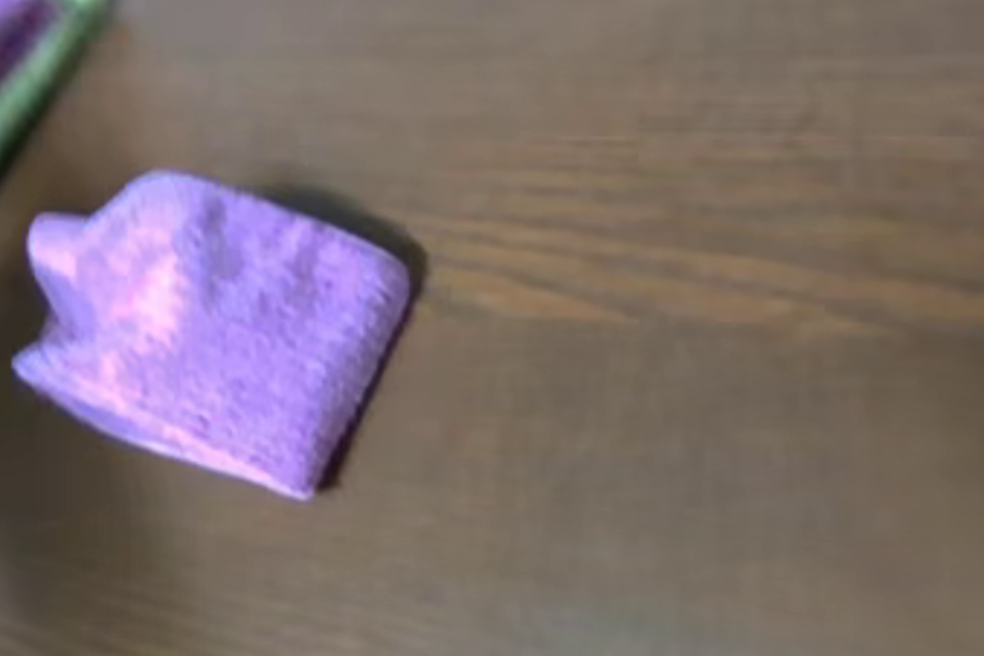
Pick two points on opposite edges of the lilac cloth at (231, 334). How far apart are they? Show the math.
Physical size ~ 15.2 cm
Edge pixels: (33, 260), (367, 385)
Apparent size = sqrt((367 - 33)**2 + (385 - 260)**2) = 357 px
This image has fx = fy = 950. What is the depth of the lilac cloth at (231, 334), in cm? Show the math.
Distance from the camera = focal length * physical size / apparent size = 950 * 15.2 / 357 = 40.4 cm
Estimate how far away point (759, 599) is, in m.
0.328
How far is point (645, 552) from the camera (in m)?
0.345
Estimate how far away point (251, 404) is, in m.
0.374
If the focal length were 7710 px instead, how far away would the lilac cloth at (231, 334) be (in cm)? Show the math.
Distance from the camera = focal length * physical size / apparent size = 7710 * 15.2 / 357 = 328.3 cm
